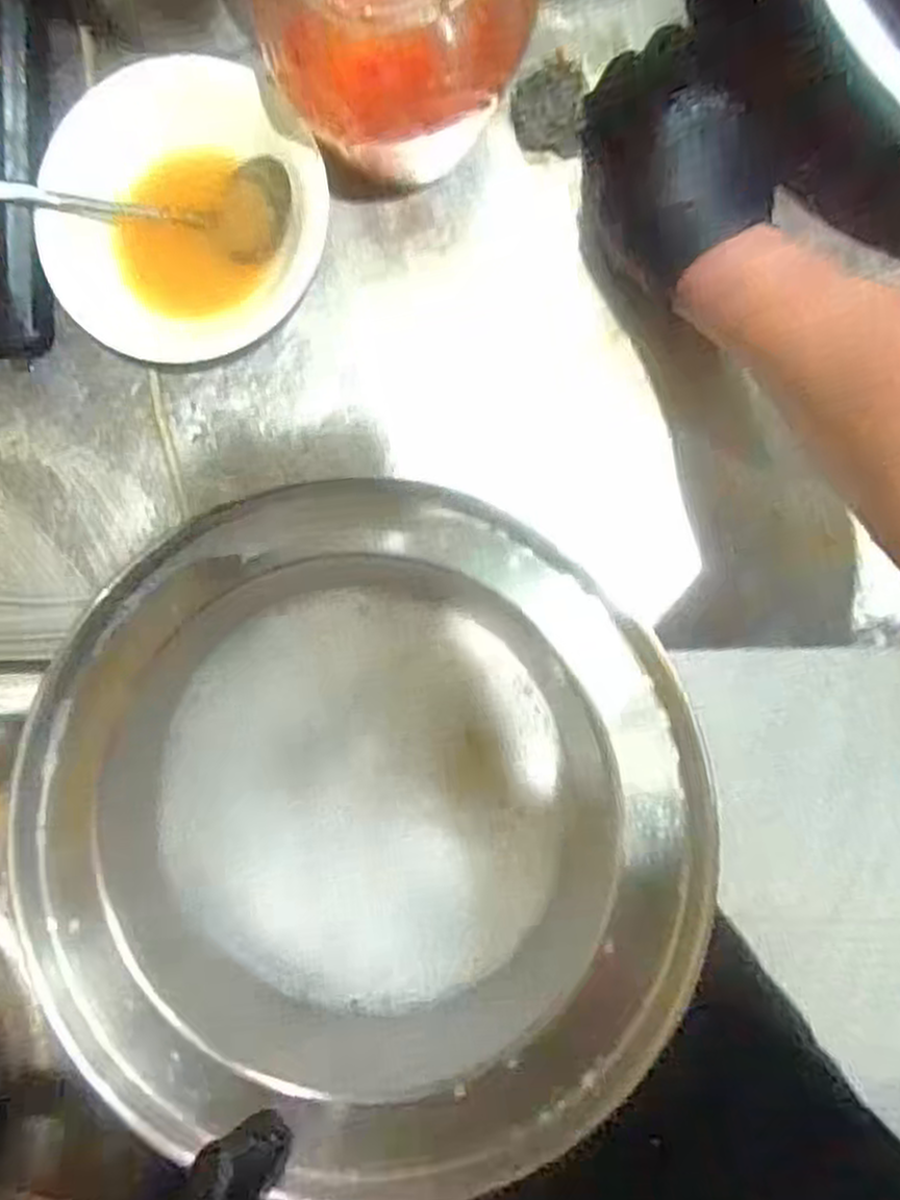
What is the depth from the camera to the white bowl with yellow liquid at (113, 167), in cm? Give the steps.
Opposite edges: (181, 54), (181, 366)
True size across the view ~ 18.7 cm
Size in pixels = 366 - 54 = 312 px
Focal length ~ 820 px
Distance from the camera = focal length * true size / size in pixels = 820 * 18.7 / 312 = 49.1 cm
